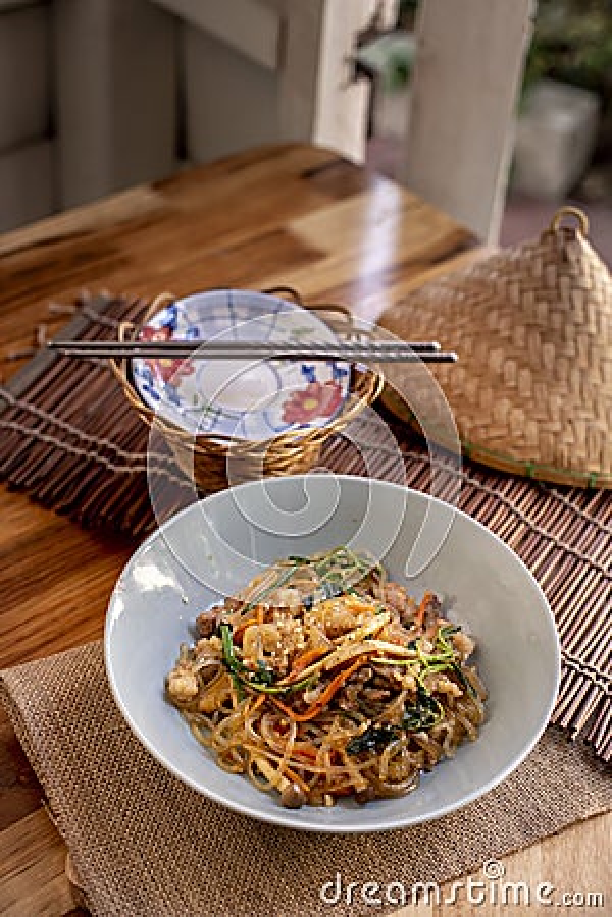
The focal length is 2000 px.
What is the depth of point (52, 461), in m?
1.14
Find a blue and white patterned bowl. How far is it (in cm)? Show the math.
Position in the image: (239, 380)
Edge pixels: (135, 359), (349, 384)
Apparent span = sqrt((349 - 135)^2 + (384 - 359)^2) = 215 px
True span ≈ 12.2 cm
Distance from the camera = focal length * true span / apparent span = 2000 * 12.2 / 215 = 113.5 cm
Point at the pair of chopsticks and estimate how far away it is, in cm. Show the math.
Position in the image: (256, 349)
Edge pixels: (47, 345), (455, 357)
Apparent span = sqrt((455 - 47)^2 + (357 - 345)^2) = 408 px
True span ≈ 22.4 cm
Distance from the camera = focal length * true span / apparent span = 2000 * 22.4 / 408 = 109.8 cm
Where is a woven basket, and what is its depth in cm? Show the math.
Position in the image: (245, 453)
Edge pixels: (147, 424), (378, 396)
Apparent span = sqrt((378 - 147)^2 + (424 - 396)^2) = 233 px
True span ≈ 12.4 cm
Distance from the camera = focal length * true span / apparent span = 2000 * 12.4 / 233 = 106.4 cm
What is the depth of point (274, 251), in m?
1.33
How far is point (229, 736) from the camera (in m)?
0.96
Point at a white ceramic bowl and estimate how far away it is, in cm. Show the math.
Position in the image: (304, 528)
Edge pixels: (113, 598), (557, 659)
Apparent span = sqrt((557 - 113)^2 + (659 - 598)^2) = 448 px
True span ≈ 22.9 cm
Distance from the camera = focal length * true span / apparent span = 2000 * 22.9 / 448 = 102.2 cm
